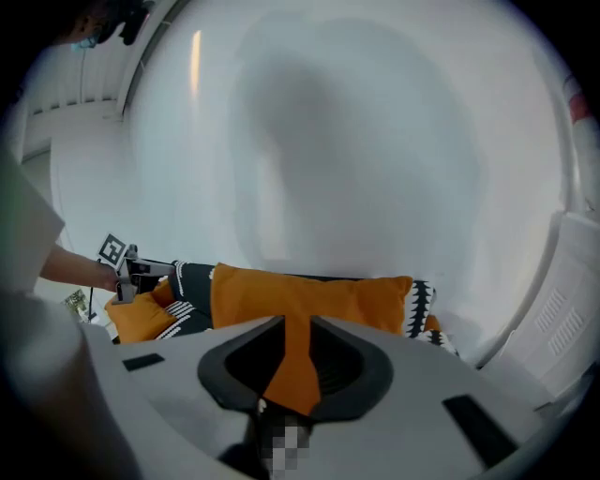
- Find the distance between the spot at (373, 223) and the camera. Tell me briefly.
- 28 centimeters.
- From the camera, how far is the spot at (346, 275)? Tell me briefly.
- 35 centimeters, roughly.
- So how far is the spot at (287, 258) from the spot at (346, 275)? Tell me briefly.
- approx 17 centimeters
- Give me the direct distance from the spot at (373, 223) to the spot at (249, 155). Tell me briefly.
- ~34 centimeters
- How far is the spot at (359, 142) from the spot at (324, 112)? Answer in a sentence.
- I get 9 centimeters.
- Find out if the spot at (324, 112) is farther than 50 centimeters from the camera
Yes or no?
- No
